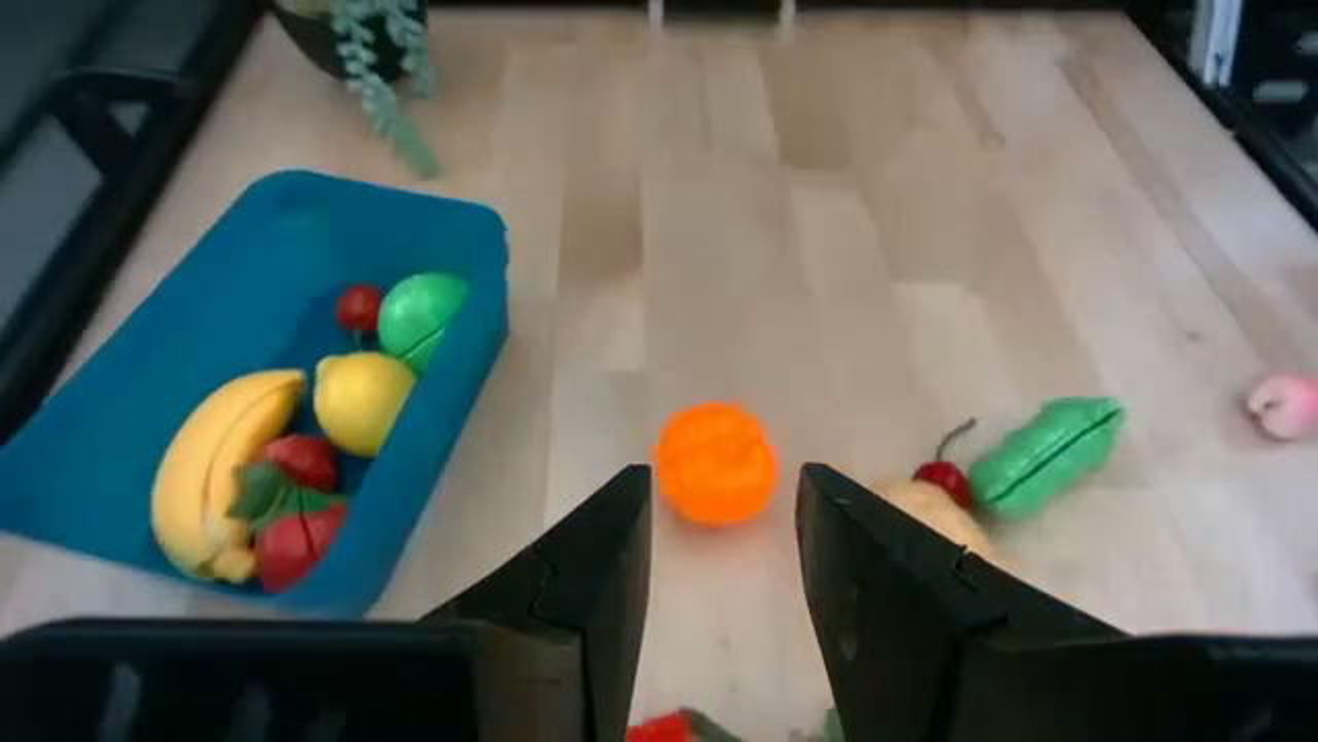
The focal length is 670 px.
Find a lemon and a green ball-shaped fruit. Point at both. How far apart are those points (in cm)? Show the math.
Lemon: at (363, 380), depth ≈ 27.7 cm
Green ball-shaped fruit: at (423, 301), depth ≈ 29.7 cm
Gap across the image ≈ 3.9 cm
Depth gap = 29.7 − 27.7 = 2.0 cm
Straight-line distance = √(gap across the image² + depth gap²) = √(3.9² + 2.0²) = 4.4 cm
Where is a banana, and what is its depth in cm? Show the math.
Location: (239, 419)
Opposite edges: (191, 573), (246, 376)
Size in pixels = √((246 − 191)² + (573 − 376)²) = 205 px
True size ≈ 8.3 cm
Depth = focal length × true size / size in pixels = 670 × 8.3 / 205 = 27.1 cm
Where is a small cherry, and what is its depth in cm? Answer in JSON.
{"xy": [940, 473], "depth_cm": 28.6}
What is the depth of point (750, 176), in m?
0.42
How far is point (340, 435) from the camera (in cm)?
27.6
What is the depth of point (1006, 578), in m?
0.07
